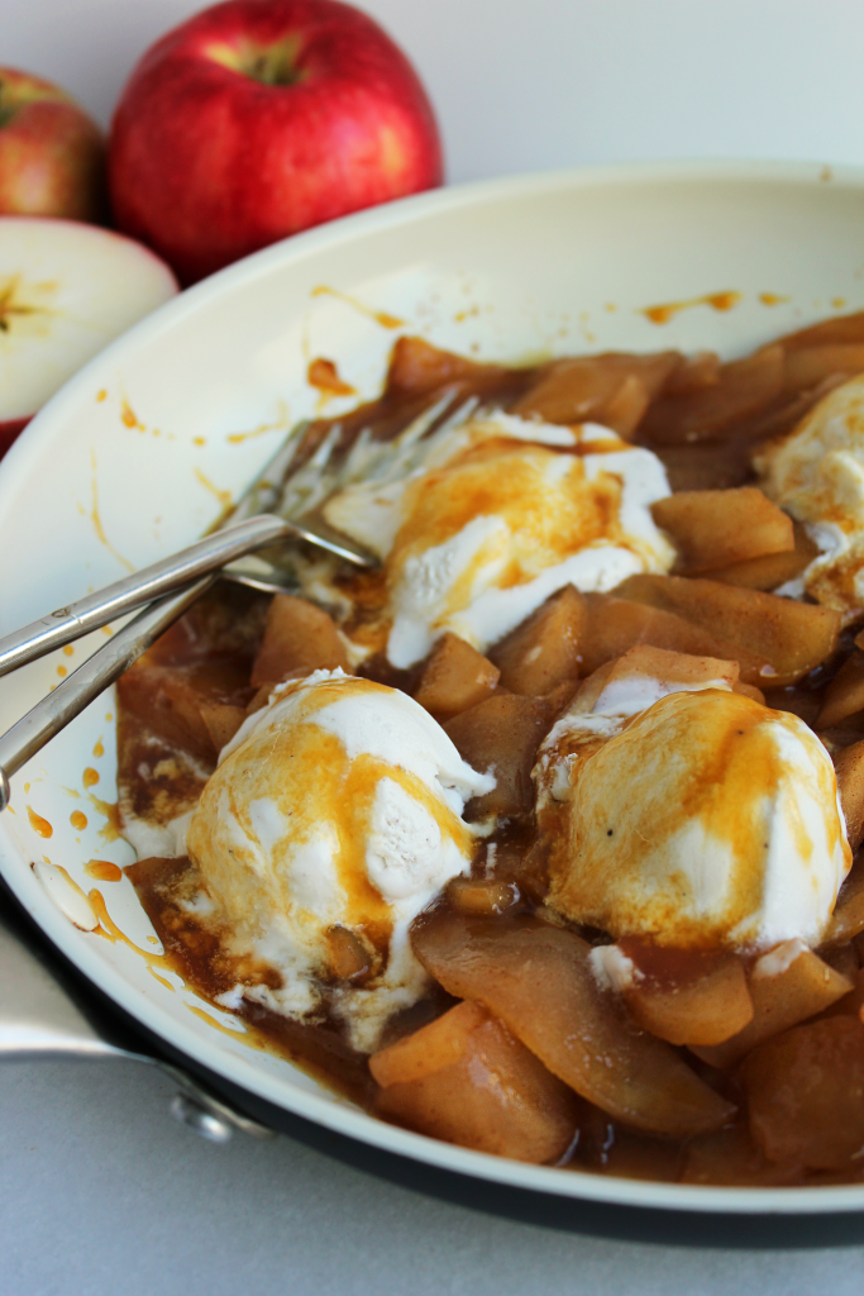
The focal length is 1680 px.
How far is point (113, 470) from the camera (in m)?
0.391
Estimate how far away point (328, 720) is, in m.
0.308
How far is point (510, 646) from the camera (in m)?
0.351
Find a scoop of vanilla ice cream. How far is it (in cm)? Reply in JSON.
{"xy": [334, 842], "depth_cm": 29.8}
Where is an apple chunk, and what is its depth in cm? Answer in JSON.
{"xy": [568, 1019], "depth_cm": 28.2}
